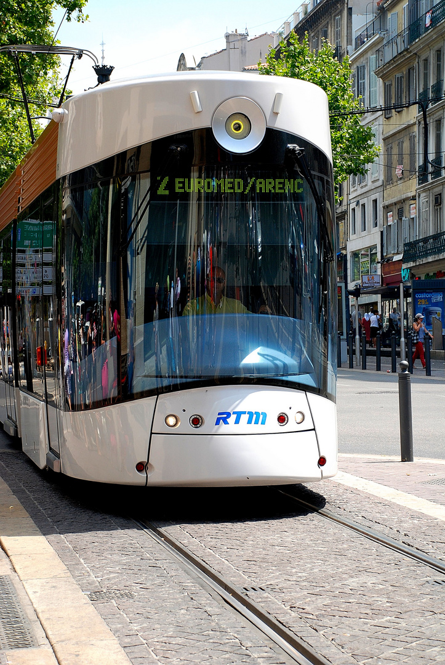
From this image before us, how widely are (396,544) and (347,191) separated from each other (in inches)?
2279

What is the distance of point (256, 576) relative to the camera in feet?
17.2

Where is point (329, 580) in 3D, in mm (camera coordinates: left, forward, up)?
(-564, 5117, -1308)

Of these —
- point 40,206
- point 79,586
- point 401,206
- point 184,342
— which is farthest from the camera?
point 401,206

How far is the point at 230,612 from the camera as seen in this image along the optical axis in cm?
458

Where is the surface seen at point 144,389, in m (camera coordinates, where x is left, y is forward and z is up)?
(0.54, 6.68, -0.39)

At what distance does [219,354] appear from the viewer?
22.1 feet

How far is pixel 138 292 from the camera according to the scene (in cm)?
676

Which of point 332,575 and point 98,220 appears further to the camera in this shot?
point 98,220

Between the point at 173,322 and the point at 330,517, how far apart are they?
69.3 inches

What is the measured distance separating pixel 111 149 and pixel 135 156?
0.74 ft

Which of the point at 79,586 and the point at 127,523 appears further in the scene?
the point at 127,523

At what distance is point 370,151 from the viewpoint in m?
39.3

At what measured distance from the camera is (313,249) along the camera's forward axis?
705cm

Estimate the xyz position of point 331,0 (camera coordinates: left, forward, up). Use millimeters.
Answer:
(-6943, 61938, 21124)

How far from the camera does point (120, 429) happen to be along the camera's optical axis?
6.72m

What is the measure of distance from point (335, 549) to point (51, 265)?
338cm

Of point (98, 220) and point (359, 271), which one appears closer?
point (98, 220)

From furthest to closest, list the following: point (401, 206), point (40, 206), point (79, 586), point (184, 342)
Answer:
1. point (401, 206)
2. point (40, 206)
3. point (184, 342)
4. point (79, 586)

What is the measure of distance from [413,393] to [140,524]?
12616mm

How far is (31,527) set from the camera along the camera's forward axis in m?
6.59

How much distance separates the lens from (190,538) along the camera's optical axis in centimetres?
623

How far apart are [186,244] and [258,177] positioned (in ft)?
2.35
